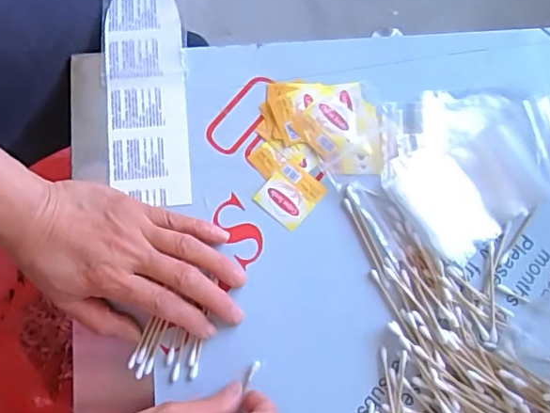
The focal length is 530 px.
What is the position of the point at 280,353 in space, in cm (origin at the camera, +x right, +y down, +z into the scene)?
(0.4, 10.6, 38.1)

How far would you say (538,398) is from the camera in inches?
14.05

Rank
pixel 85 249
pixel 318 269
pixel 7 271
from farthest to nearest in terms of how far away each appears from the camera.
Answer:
pixel 7 271 > pixel 318 269 > pixel 85 249

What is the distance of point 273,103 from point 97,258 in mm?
172

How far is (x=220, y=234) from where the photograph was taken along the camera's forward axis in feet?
1.264

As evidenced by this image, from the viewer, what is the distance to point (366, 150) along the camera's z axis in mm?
402

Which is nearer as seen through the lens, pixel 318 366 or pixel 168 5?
pixel 318 366

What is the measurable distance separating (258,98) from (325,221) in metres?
0.110

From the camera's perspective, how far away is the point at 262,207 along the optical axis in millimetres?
396

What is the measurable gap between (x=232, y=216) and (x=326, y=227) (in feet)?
0.232

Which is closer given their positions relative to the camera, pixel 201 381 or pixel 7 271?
pixel 201 381

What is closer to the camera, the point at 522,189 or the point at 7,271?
the point at 522,189

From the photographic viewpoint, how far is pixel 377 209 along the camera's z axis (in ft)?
1.300

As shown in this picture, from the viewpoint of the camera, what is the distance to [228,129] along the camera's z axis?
16.02 inches

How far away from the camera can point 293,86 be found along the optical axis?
0.409 meters

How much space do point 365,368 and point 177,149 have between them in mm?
213

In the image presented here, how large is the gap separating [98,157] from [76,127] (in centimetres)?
2.8

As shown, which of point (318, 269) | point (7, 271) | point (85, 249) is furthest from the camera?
point (7, 271)

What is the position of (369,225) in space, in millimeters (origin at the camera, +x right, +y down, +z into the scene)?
(70, 14, 389)

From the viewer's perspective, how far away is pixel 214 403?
34.6cm

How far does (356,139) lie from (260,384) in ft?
0.636

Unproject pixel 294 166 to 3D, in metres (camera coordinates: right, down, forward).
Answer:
(0.015, -0.030, 0.401)

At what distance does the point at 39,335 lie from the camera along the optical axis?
31.69 inches
